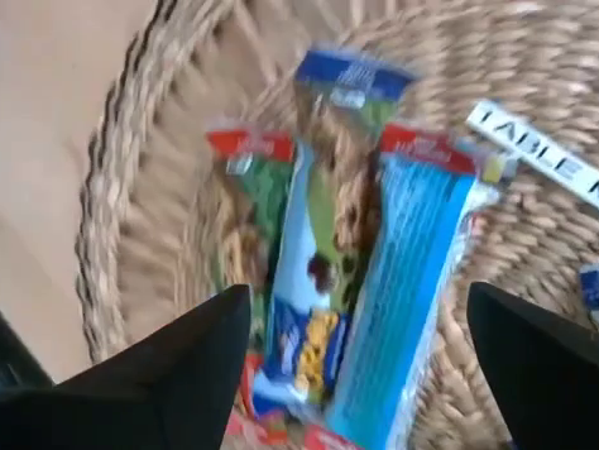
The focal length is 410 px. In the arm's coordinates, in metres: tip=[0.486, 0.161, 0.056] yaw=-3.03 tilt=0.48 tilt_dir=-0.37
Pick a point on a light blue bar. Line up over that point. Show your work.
Light blue bar: pixel (410, 278)
Spot straight below the gripper: (392, 274)
Error right in the picture ≈ 0.006 m
Error up in the picture ≈ -0.001 m
Picture right, in the arm's axes = (cos(yaw), sin(yaw)) = (cos(-3.03), sin(-3.03)) = (-0.994, -0.111)
Picture up, in the arm's axes = (-sin(yaw), cos(yaw)) = (0.111, -0.994)
Move = error right · picture right + error up · picture up = 0.006 · (-0.994, -0.111) + (-0.001) · (0.111, -0.994) = (-0.006, 0.000) m
New position = tip + move = (0.486, 0.161) + (-0.006, 0.000) = (0.480, 0.161) m
Length of the move = √((-0.006)² + 0.000²) = 0.006 m
Lined up already (within 0.02 m)? 0.006 < 0.02, so yes
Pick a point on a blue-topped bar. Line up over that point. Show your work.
Blue-topped bar: pixel (334, 178)
Spot straight below the gripper: (392, 274)
Error right in the picture ≈ -0.019 m
Error up in the picture ≈ 0.030 m
Picture right, in the arm's axes = (cos(yaw), sin(yaw)) = (cos(-3.03), sin(-3.03)) = (-0.994, -0.111)
Picture up, in the arm's axes = (-sin(yaw), cos(yaw)) = (0.111, -0.994)
Move = error right · picture right + error up · picture up = -0.019 · (-0.994, -0.111) + 0.030 · (0.111, -0.994) = (0.022, -0.028) m
New position = tip + move = (0.486, 0.161) + (0.022, -0.028) = (0.508, 0.133) m
Length of the move = √(0.022² + (-0.028)²) = 0.036 m
Lined up already (within 0.02 m)? 0.036 ≥ 0.02, so no
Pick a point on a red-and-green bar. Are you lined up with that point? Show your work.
Red-and-green bar: pixel (249, 240)
Spot straight below the gripper: (392, 274)
Error right in the picture ≈ -0.054 m
Error up in the picture ≈ 0.007 m
Picture right, in the arm's axes = (cos(yaw), sin(yaw)) = (cos(-3.03), sin(-3.03)) = (-0.994, -0.111)
Picture up, in the arm's axes = (-sin(yaw), cos(yaw)) = (0.111, -0.994)
Move = error right · picture right + error up · picture up = -0.054 · (-0.994, -0.111) + 0.007 · (0.111, -0.994) = (0.054, -0.001) m
New position = tip + move = (0.486, 0.161) + (0.054, -0.001) = (0.540, 0.160) m
Length of the move = √(0.054² + (-0.001)²) = 0.054 m
Lined up (within 0.02 m)? 0.054 ≥ 0.02, so no
